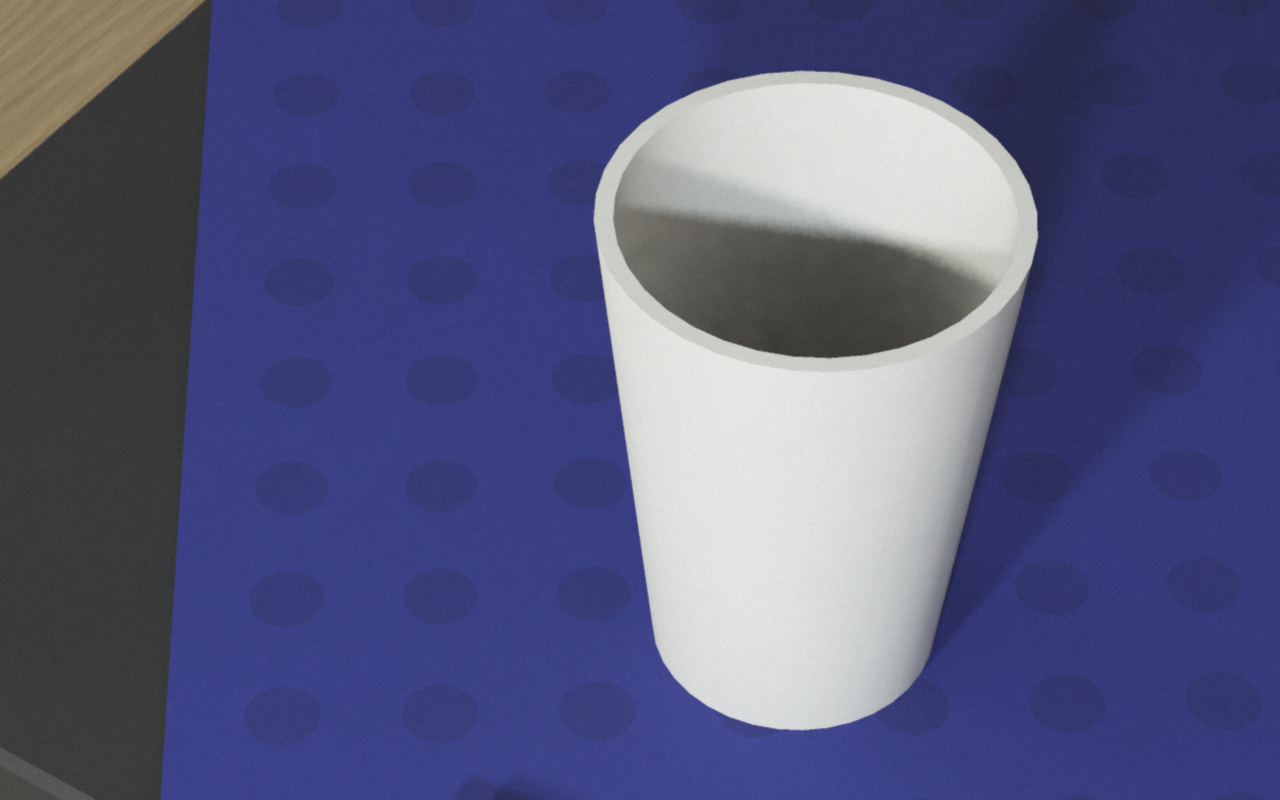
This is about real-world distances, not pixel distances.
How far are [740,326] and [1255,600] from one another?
0.105 m

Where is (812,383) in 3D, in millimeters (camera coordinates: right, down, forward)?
(26, -3, 635)

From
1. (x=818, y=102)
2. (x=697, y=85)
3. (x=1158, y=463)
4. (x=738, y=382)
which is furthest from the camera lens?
(x=697, y=85)

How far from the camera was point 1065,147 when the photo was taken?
0.814 metres

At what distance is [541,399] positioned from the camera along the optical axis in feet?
2.505

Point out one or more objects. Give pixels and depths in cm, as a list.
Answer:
- cup [807, 455]: 64.9 cm

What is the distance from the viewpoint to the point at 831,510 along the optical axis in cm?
66.1

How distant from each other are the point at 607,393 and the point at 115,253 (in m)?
0.101

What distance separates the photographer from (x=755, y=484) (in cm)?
65.7

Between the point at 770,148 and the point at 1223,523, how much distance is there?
118 mm

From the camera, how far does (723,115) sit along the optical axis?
0.680 metres

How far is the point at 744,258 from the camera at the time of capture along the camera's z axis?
2.297ft

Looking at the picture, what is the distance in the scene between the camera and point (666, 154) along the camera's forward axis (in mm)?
676

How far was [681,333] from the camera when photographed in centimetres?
63.9

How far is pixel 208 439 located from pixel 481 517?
0.053 m

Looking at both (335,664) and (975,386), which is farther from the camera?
(335,664)

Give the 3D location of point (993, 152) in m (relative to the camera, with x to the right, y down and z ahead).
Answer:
(0.057, -0.040, 0.669)
